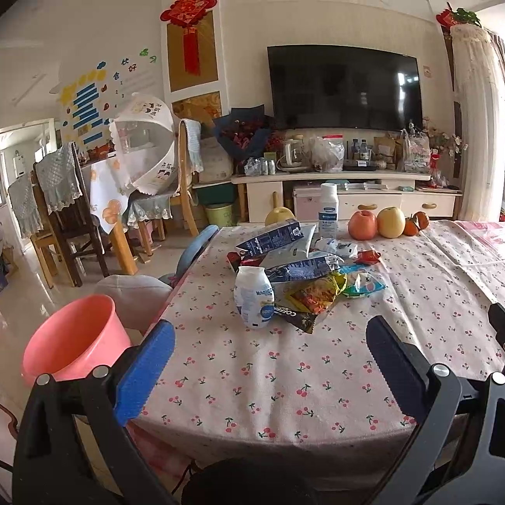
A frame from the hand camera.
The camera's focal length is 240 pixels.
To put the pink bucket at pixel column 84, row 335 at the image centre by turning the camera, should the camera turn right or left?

Left

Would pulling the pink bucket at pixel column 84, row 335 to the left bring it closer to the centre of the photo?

No

